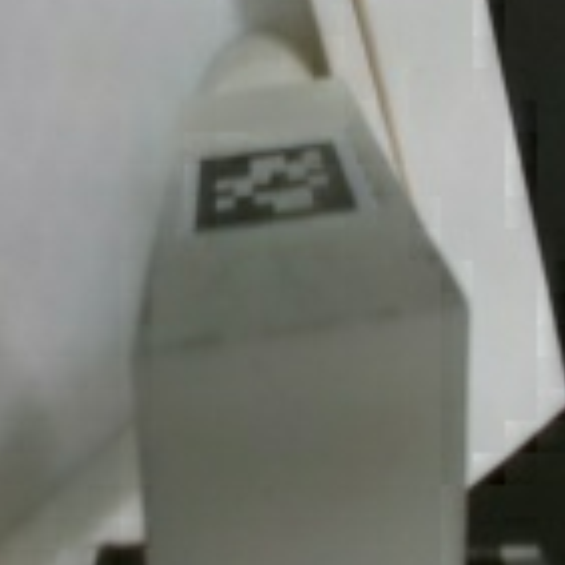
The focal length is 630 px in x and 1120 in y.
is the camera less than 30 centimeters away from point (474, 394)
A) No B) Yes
B) Yes
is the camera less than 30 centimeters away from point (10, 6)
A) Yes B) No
A) Yes
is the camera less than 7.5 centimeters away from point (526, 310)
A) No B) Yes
A) No
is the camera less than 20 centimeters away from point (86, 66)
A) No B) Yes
B) Yes
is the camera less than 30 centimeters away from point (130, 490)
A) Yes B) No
A) Yes
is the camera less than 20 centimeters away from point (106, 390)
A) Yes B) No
A) Yes
